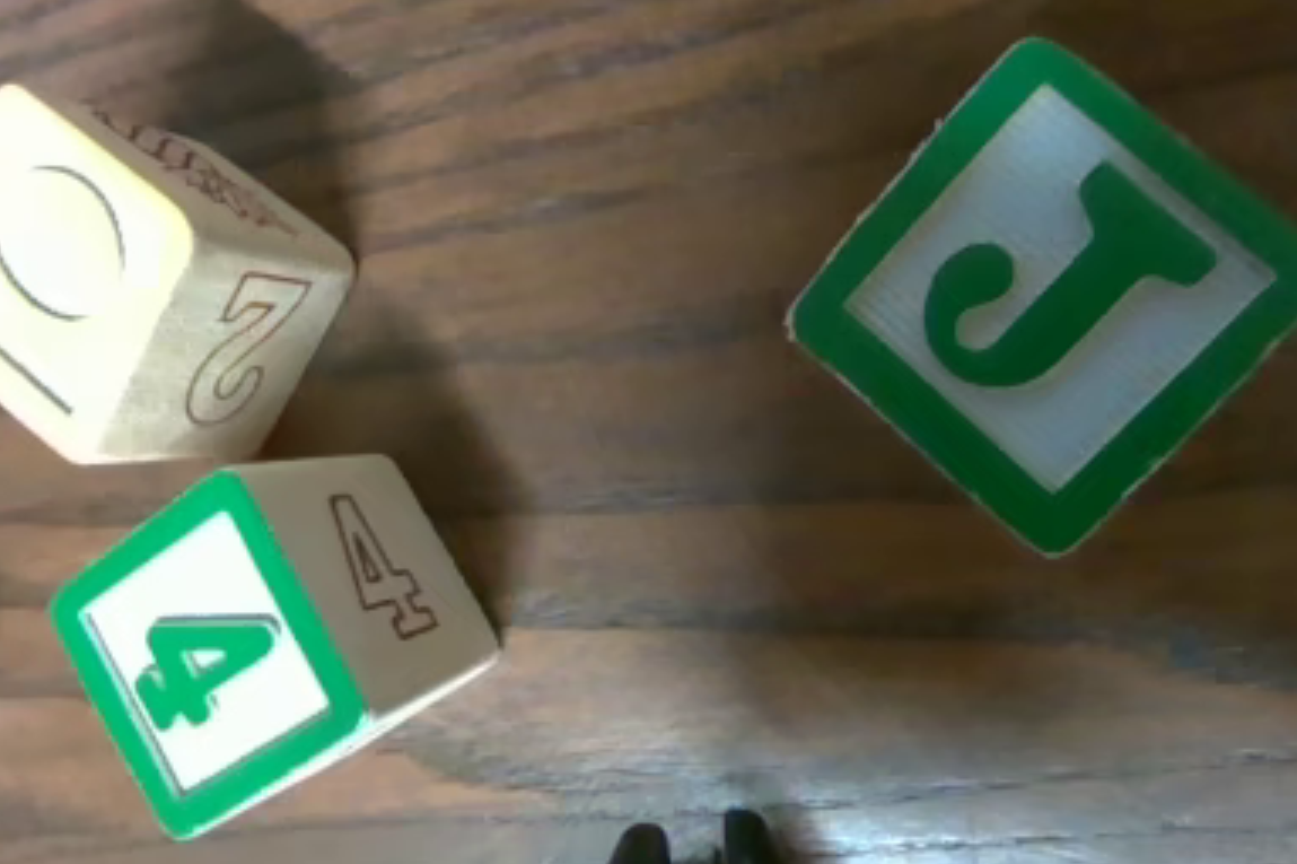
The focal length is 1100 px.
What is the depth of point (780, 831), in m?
0.127
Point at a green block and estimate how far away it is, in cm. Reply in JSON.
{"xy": [1061, 286], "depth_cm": 8.5}
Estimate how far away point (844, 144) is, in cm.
11.9
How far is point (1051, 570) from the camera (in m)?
0.116
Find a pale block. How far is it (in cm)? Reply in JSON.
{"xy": [126, 286], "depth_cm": 11.2}
